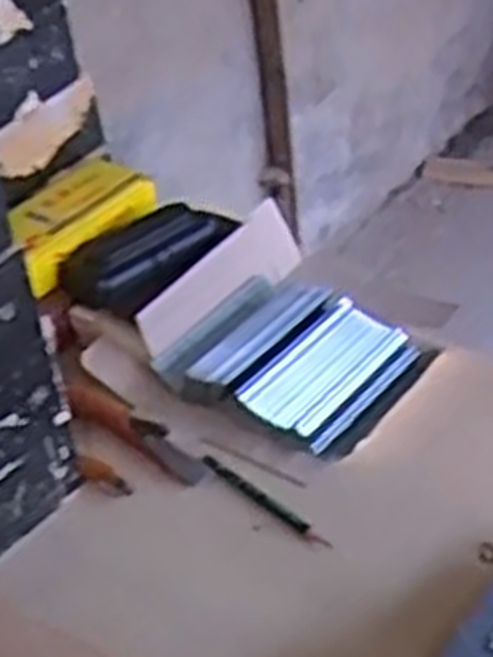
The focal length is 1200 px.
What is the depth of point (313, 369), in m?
0.76
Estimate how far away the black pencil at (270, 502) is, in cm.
70.0
